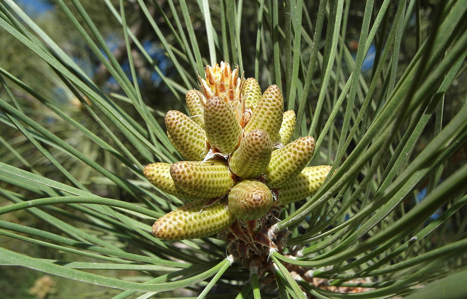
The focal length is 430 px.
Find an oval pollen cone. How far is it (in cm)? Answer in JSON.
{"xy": [194, 220], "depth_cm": 12.7}
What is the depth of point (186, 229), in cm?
12.6
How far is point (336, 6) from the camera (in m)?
0.136
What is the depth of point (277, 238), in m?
0.154
